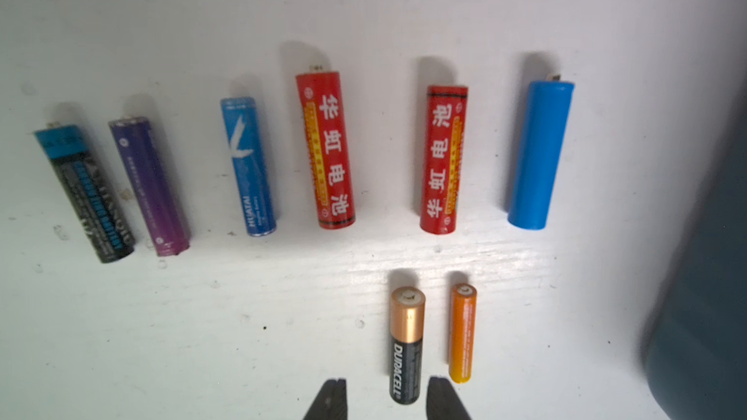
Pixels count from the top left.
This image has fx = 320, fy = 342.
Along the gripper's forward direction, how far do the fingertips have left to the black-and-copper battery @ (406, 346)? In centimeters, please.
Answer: 3.1 centimeters
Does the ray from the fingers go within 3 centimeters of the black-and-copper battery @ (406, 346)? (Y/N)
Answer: Y
